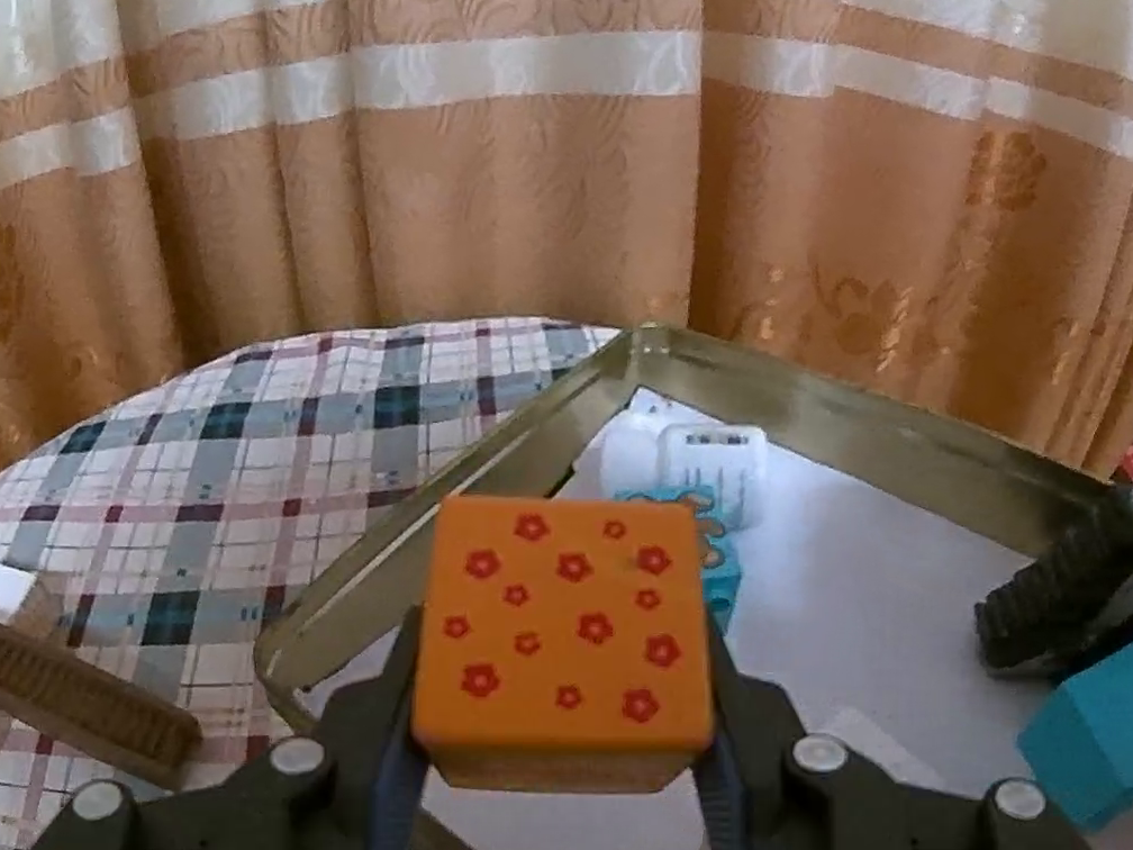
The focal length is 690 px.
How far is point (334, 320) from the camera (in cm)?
39.4
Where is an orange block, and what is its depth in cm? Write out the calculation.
Pixel: (561, 675)
Opposite edges: (420, 641), (707, 650)
Size in pixels = sqrt((707 - 420)**2 + (650 - 641)**2) = 287 px
Real size ~ 3.9 cm
Depth = focal length * real size / size in pixels = 690 * 3.9 / 287 = 9.4 cm
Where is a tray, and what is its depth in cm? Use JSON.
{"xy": [991, 487], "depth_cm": 21.2}
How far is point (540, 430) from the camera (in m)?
0.236
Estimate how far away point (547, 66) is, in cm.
31.8
